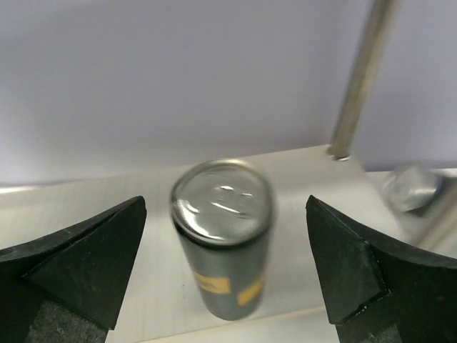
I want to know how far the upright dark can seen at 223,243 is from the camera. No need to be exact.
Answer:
about 131 millimetres
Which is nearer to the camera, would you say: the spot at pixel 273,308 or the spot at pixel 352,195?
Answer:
the spot at pixel 273,308
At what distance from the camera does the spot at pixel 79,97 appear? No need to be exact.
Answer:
about 324 millimetres
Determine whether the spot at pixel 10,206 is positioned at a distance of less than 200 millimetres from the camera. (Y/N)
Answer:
N
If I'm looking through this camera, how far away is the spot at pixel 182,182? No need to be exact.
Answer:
about 146 millimetres
